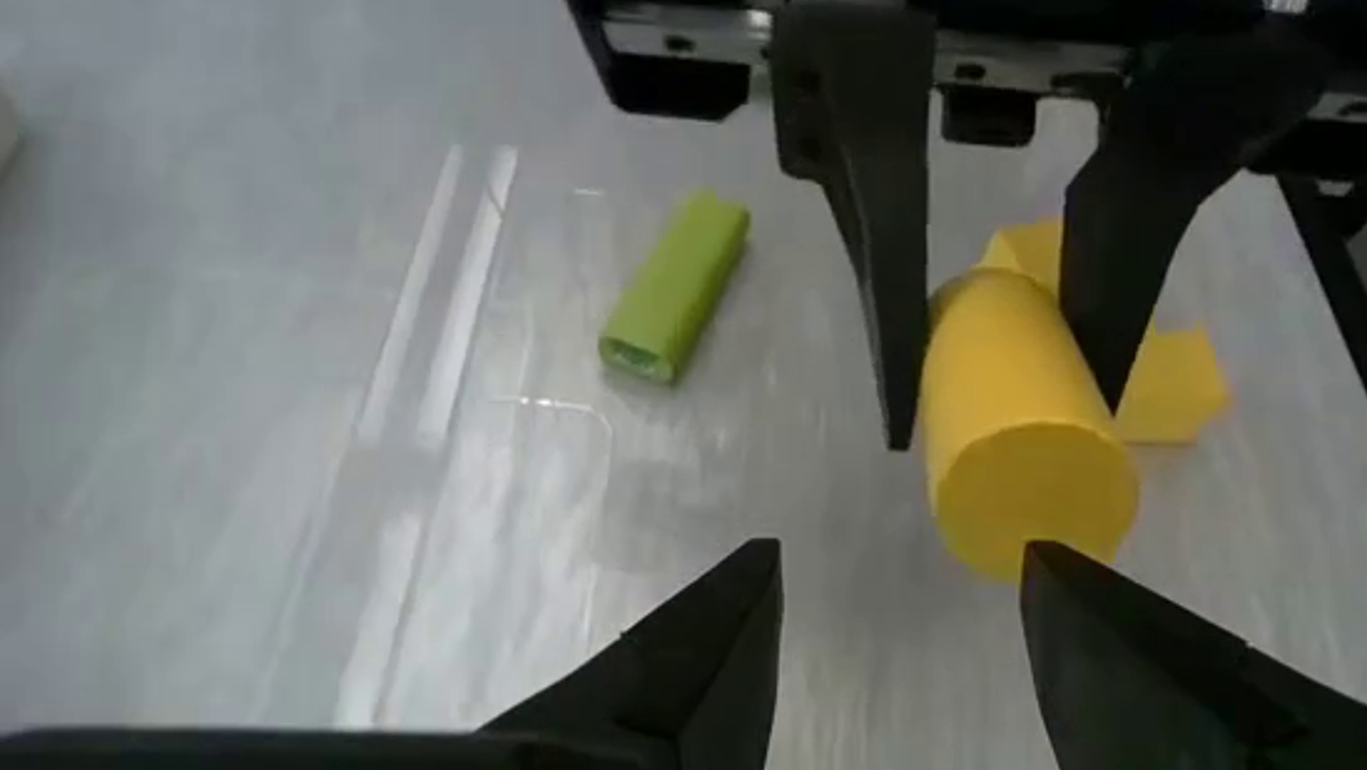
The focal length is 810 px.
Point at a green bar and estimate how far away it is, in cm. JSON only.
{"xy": [673, 282], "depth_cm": 26.7}
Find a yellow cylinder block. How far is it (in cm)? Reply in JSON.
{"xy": [1022, 434], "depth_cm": 11.1}
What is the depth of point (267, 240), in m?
0.26
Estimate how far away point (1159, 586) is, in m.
0.26
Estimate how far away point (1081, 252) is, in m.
0.16
